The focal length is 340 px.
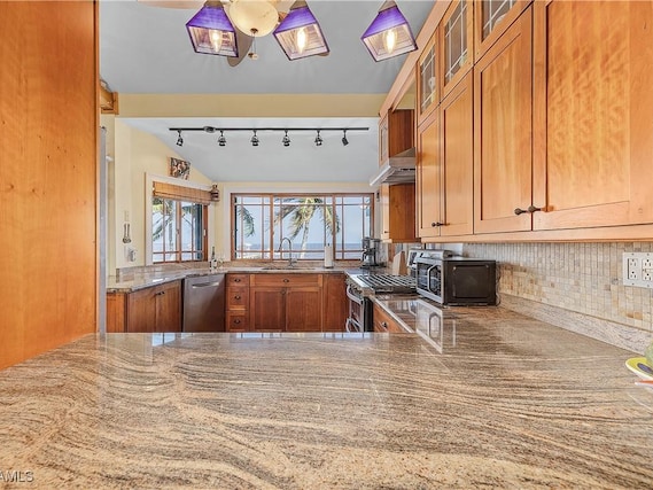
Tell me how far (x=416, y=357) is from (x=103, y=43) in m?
3.08

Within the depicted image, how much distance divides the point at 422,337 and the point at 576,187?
0.61m

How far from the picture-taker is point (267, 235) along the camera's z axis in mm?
4976

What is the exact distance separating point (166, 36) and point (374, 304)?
2.44m

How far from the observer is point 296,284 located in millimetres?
4213

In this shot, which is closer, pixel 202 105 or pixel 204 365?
pixel 204 365

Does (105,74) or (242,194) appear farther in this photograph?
(242,194)

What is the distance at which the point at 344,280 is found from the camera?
4.19m

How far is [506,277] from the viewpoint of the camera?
5.68 feet

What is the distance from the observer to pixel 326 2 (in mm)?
2290

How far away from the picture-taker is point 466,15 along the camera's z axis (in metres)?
1.48

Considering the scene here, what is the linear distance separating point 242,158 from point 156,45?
1791mm

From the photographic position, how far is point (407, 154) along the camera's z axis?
2.43m

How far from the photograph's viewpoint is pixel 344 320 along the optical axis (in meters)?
4.16

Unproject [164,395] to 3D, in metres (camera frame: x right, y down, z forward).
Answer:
(-0.32, 0.30, 0.67)

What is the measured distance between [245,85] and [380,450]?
3.13m

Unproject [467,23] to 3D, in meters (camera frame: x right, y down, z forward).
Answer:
(0.60, -0.94, 1.46)

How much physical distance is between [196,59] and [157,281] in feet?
6.25

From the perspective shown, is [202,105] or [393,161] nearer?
[393,161]

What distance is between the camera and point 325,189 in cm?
491

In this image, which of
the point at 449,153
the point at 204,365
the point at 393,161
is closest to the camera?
the point at 204,365

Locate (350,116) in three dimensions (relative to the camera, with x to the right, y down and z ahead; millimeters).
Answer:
(221, -1186, 3164)

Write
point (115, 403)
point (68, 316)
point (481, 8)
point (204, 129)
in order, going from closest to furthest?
point (115, 403) < point (68, 316) < point (481, 8) < point (204, 129)
